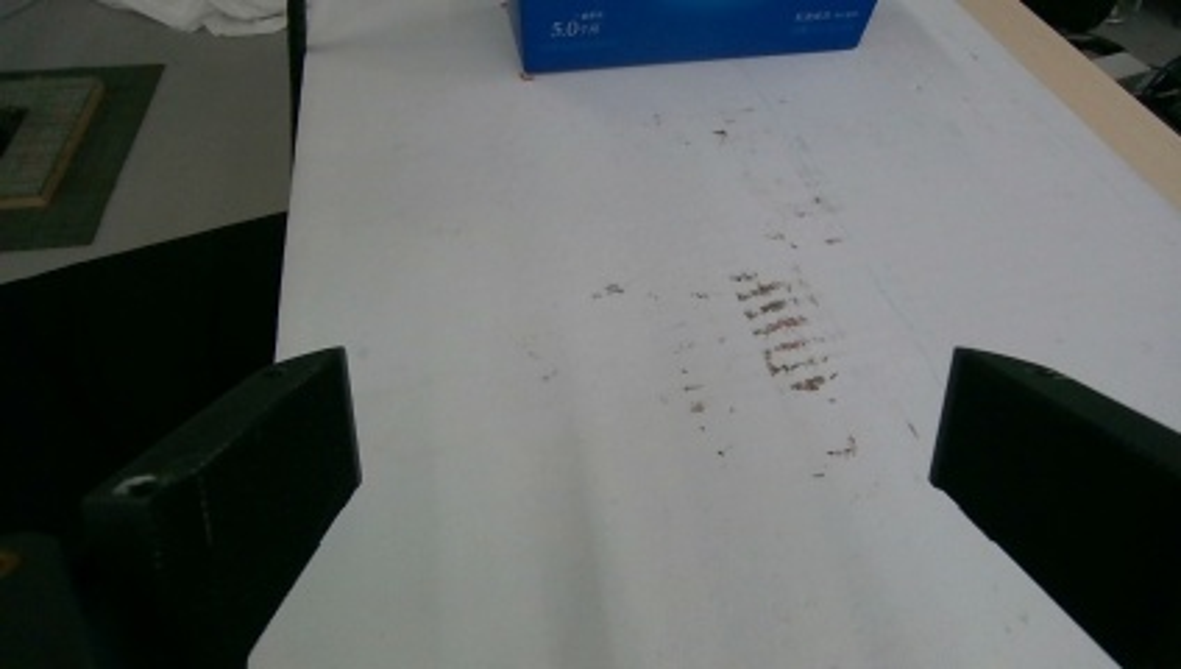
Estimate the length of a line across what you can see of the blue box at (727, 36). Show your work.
Real size ≈ 24.6 cm
Edges: (516, 36), (862, 36)
Apparent size = 862 - 516 = 346 px
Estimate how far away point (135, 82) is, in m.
1.430
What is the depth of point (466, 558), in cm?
23.2
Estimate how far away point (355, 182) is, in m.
0.346
